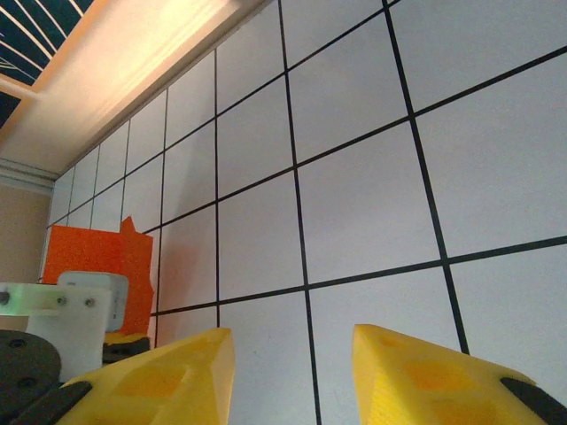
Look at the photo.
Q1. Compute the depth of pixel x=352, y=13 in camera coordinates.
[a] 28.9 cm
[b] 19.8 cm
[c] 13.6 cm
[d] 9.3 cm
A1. a

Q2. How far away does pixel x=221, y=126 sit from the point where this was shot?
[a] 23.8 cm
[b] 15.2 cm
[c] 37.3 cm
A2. c

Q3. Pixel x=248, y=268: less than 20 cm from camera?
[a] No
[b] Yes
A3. a

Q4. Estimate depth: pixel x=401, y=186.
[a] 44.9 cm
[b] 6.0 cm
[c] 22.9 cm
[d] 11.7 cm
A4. c

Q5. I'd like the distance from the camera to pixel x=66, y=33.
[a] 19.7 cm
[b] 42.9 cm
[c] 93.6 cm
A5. b

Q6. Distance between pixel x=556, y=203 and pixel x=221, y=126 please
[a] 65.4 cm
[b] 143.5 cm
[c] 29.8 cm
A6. c

